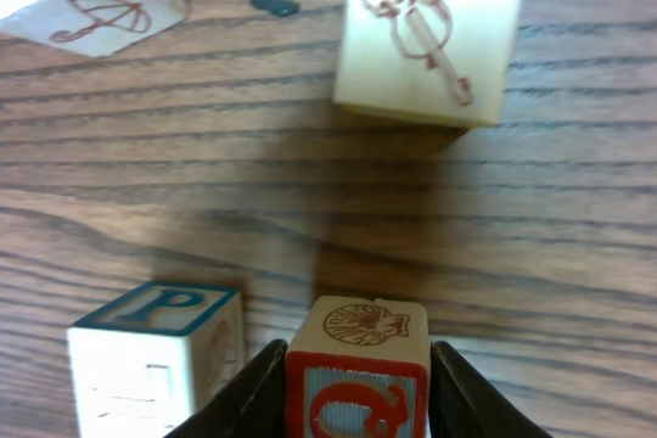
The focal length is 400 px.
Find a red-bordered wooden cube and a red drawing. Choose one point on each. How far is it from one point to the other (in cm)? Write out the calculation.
Red-bordered wooden cube: at (358, 353), depth ~ 8.2 cm
Red drawing: at (431, 44), depth ~ 6.7 cm
Difference across the image ~ 5.9 cm
Depth difference = 8.2 - 6.7 = 1.5 cm
Total distance = sqrt(difference across the image**2 + depth difference**2) = sqrt(5.9**2 + 1.5**2) = 6.1 cm
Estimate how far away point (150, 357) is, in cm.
8.6
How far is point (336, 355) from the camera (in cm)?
8.2
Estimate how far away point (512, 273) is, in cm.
10.2
